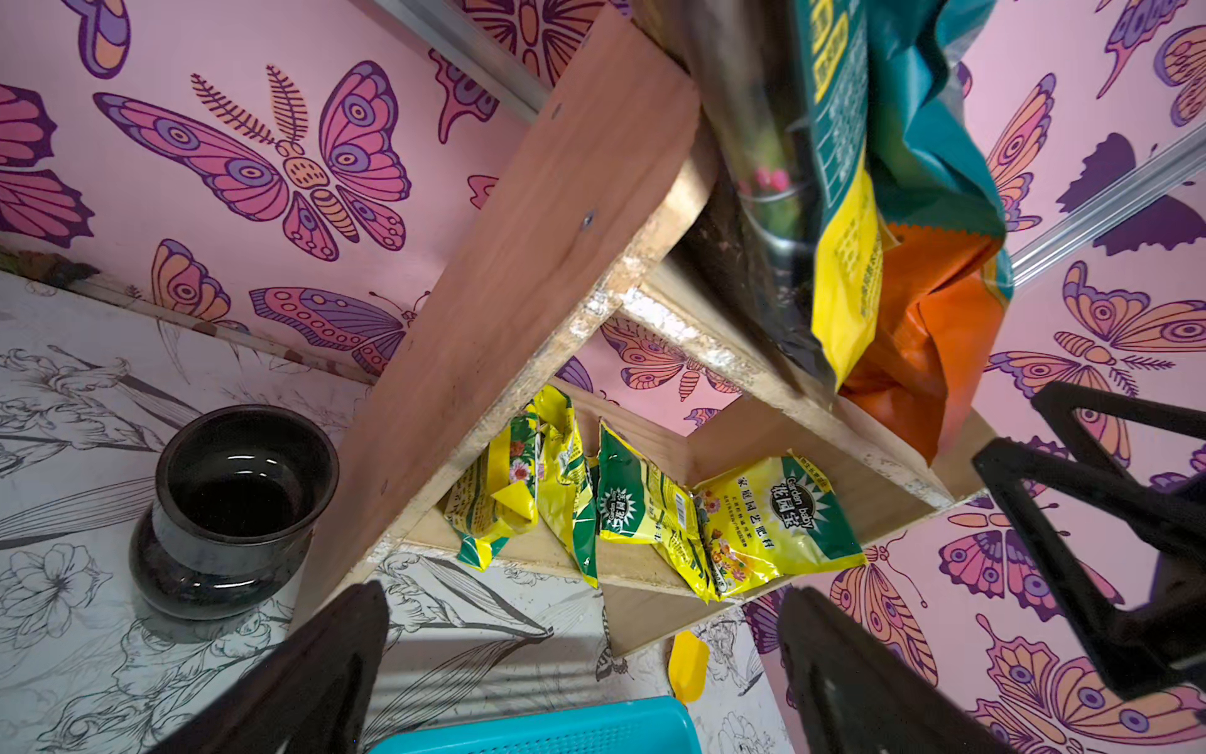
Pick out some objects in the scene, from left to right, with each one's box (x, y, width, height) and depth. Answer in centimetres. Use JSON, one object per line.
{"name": "black ceramic pot", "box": [130, 405, 209, 215], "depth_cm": 30.1}
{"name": "wooden shelf", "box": [295, 6, 696, 649], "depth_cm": 16.7}
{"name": "yellow green packet", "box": [444, 402, 96, 169], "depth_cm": 21.9}
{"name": "yellow green packet", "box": [533, 386, 66, 202], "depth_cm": 32.0}
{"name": "yellow green packet", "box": [597, 420, 120, 182], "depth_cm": 37.7}
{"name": "small yellow object", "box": [668, 631, 42, 72], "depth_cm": 62.3}
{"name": "yellow green packet", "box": [695, 454, 172, 145], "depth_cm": 41.6}
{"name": "teal orange bag", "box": [842, 0, 211, 461], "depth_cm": 19.6}

